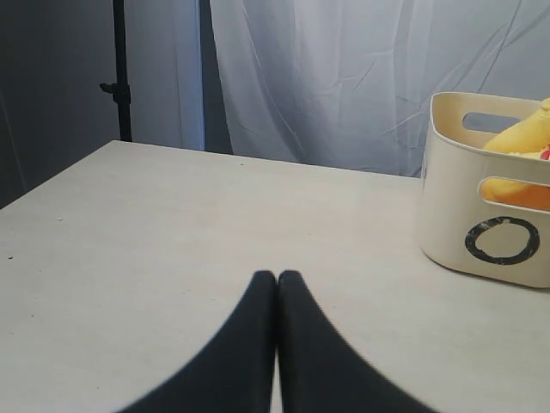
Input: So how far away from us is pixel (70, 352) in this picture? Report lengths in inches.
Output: Looks like 13.7 inches.
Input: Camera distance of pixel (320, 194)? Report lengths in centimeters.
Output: Estimated at 61.3 centimeters.
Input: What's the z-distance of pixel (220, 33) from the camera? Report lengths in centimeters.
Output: About 90.9 centimeters from the camera.
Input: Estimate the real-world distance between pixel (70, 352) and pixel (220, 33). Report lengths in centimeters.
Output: Estimated: 73.0 centimeters.
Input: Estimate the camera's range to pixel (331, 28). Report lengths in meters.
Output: Roughly 0.770 meters from the viewpoint.
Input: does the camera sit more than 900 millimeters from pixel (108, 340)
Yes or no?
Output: No
